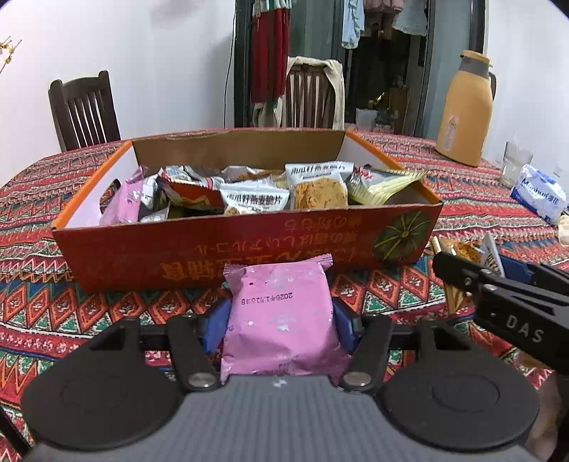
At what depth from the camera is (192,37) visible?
4.405ft

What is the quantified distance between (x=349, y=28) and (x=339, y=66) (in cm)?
98.8

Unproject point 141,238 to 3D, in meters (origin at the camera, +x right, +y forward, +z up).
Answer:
(-0.095, 0.164, -0.001)

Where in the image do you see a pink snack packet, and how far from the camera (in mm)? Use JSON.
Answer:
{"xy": [281, 313], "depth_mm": 136}

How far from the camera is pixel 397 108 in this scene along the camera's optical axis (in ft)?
10.834

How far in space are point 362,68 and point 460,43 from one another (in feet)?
5.098

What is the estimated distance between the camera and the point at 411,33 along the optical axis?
204.6 cm

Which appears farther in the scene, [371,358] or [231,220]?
[231,220]

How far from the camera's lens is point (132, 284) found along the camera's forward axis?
191 millimetres

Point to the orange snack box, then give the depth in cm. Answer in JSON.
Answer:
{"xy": [213, 249], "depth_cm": 18.2}

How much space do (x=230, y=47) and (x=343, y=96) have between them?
2.762 feet

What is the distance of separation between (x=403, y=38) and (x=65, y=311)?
4.278 meters

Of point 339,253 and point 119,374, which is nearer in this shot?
point 119,374

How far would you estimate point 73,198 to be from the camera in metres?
0.181

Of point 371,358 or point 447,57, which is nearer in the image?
point 371,358

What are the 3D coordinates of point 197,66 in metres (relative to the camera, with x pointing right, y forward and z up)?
(-0.568, 1.480, 1.164)

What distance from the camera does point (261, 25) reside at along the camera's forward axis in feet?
3.632

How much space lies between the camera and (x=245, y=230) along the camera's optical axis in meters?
0.176

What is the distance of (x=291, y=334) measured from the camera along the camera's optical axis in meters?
0.124
